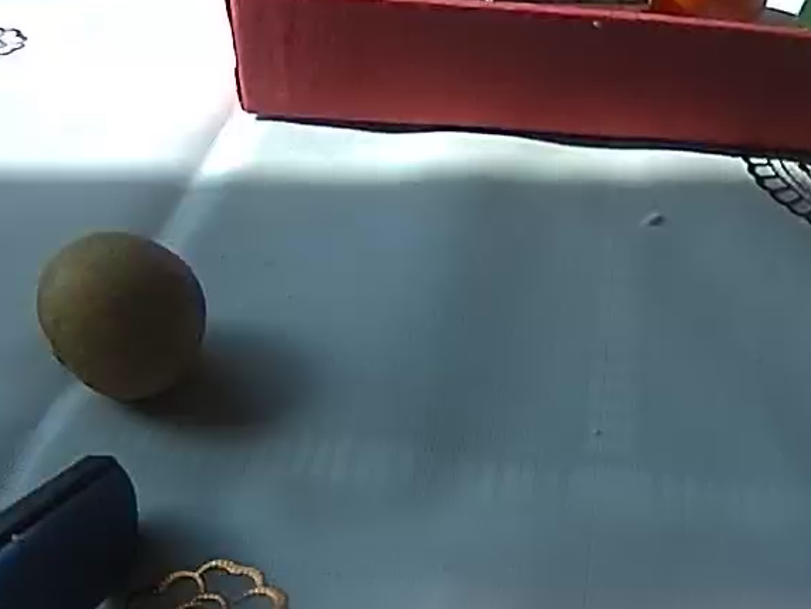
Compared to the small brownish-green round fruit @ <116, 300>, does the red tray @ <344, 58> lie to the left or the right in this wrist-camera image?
right
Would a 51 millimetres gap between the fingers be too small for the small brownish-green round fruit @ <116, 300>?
no
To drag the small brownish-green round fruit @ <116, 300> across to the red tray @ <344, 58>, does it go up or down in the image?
up
